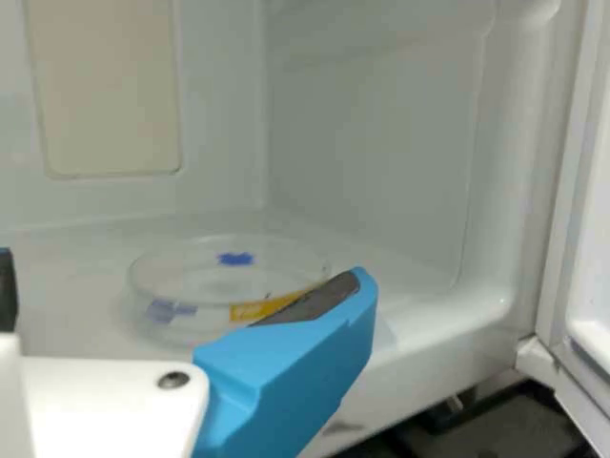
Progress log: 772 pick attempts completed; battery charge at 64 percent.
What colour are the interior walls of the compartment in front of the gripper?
The interior walls are white.
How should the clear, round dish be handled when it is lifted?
Grip its rim gently and keep it level.
closer one? the petri dish at pixel x=224, y=281 / the spot at pixel x=546, y=213
Answer in a sentence.
When the petri dish at pixel x=224, y=281 and the spot at pixel x=546, y=213 are compared by distance to the camera, the closer is the spot at pixel x=546, y=213.
How far are the petri dish at pixel x=224, y=281 and the spot at pixel x=521, y=133 from each other (inches)? Answer in a sentence.
As the crow flies, the petri dish at pixel x=224, y=281 to the spot at pixel x=521, y=133 is 6.6 in.
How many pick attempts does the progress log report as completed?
772 pick attempts
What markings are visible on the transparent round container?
It bears blue patches and a yellow label-like strip with dark marks.
